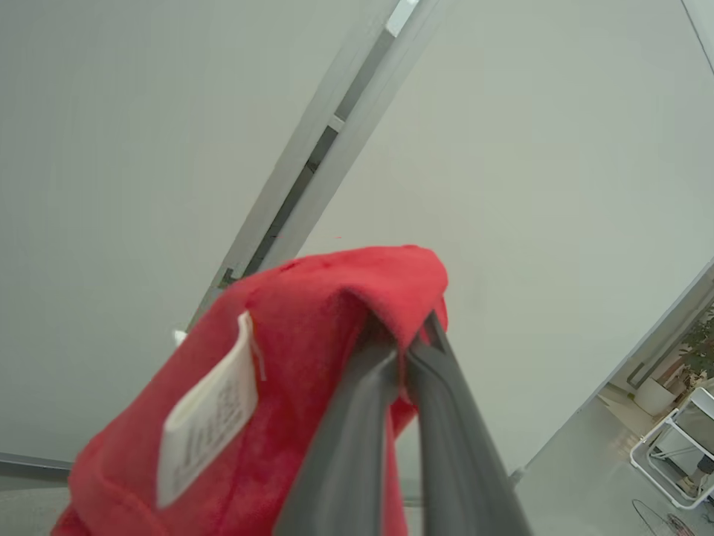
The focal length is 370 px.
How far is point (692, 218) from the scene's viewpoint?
77.9 centimetres

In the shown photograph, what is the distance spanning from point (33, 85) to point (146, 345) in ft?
1.170

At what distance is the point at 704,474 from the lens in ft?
7.505

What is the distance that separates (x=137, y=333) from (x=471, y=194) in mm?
556

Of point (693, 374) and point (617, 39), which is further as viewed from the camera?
point (693, 374)

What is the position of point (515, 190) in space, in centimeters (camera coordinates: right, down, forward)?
(27.4, -13.4, 61.1)

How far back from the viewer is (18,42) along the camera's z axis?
14.76 inches

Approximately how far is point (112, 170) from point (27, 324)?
249mm

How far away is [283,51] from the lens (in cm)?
44.2

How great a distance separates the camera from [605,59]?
54.0cm

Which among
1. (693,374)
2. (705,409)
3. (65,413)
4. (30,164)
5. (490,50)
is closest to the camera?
(30,164)

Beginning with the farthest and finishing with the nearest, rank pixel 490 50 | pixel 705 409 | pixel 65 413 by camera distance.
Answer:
pixel 705 409
pixel 65 413
pixel 490 50

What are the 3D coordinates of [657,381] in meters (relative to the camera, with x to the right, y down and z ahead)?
(3.331, 1.267, 3.722)

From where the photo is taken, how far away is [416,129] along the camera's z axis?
20.53 inches

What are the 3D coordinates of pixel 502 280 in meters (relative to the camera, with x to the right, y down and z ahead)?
(0.287, 0.025, 0.700)

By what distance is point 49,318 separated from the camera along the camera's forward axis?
20.25 inches

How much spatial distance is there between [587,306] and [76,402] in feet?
3.303

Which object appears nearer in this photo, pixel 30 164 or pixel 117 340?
pixel 30 164

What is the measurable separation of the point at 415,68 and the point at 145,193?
38.5 cm

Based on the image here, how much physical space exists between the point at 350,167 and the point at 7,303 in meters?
0.482

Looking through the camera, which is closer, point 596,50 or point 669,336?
point 596,50

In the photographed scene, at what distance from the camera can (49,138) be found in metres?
0.422

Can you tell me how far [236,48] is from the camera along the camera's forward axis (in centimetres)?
42.8
